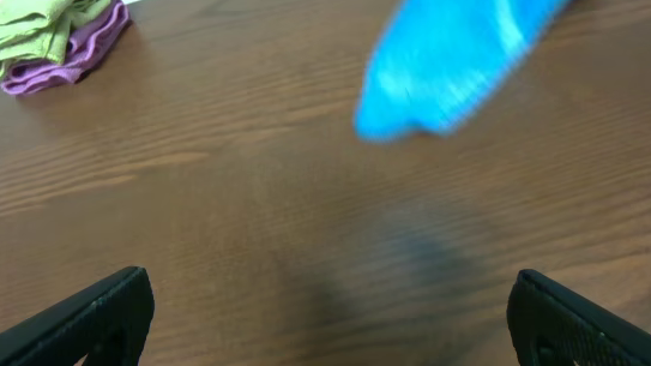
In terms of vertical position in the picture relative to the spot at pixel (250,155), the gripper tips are further down.
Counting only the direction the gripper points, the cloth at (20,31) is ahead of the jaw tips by 0.31 meters.
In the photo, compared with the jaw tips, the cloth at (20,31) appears higher.
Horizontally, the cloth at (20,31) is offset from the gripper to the left.
